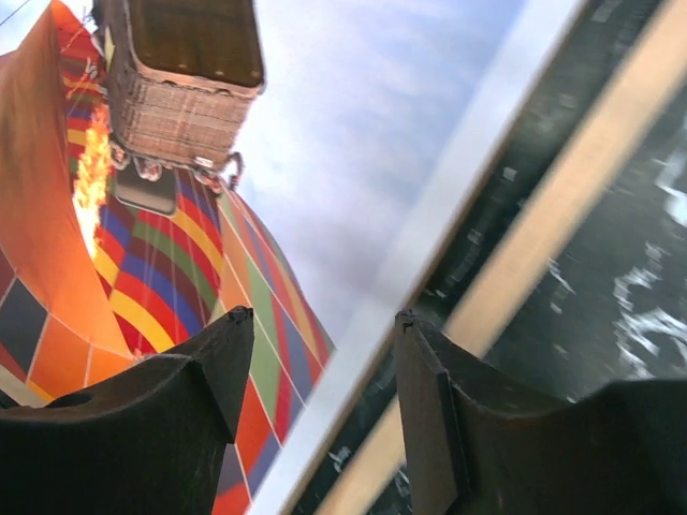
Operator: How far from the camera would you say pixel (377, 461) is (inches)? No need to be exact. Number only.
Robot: 9
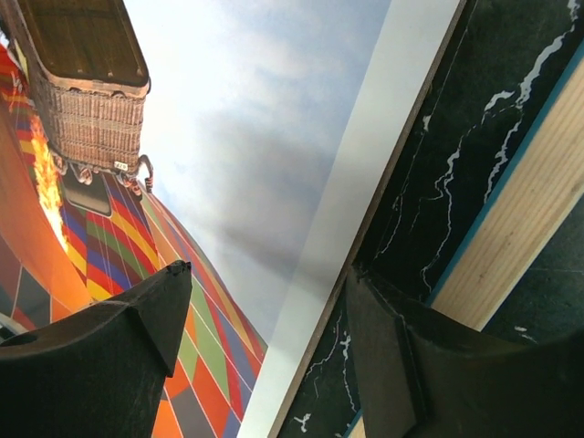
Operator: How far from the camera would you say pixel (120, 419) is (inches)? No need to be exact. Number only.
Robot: 3
